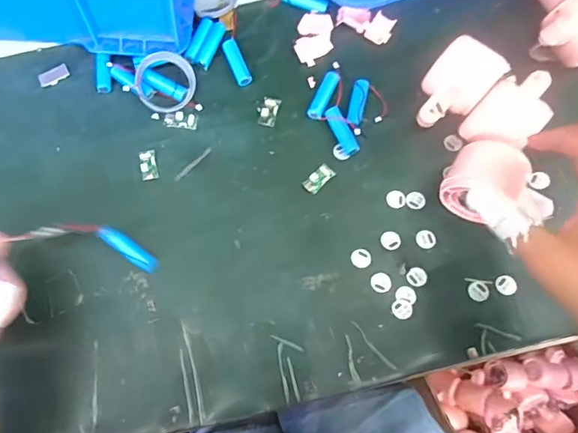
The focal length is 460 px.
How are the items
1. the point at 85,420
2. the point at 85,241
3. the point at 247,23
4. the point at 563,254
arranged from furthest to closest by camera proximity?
the point at 247,23
the point at 85,241
the point at 85,420
the point at 563,254

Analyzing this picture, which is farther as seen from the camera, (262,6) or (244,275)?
(262,6)

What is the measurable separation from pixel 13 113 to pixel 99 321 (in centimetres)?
22.8

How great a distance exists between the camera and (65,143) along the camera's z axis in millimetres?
426

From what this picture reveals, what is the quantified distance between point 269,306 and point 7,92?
13.29 inches

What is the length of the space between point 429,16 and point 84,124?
1.229ft

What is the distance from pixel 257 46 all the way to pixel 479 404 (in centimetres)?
79.2

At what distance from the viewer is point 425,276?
1.415 ft

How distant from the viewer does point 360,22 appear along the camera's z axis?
0.496 metres

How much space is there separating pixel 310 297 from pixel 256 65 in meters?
0.238

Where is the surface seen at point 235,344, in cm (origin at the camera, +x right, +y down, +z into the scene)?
(-4.7, 11.1, 39.4)

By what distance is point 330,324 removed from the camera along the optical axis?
0.410 metres

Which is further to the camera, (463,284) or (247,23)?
(247,23)

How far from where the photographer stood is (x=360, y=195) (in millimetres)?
451

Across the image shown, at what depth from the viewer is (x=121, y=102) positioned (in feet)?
1.464

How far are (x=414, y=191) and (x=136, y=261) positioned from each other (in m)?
0.264

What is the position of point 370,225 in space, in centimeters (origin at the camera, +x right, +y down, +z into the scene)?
(7.1, 0.9, 44.2)

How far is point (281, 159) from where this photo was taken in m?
0.449

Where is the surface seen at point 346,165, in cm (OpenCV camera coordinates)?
(5.2, -4.9, 45.8)

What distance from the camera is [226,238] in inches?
16.71

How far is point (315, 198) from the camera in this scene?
0.444 m

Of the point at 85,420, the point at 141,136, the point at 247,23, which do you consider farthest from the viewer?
the point at 247,23
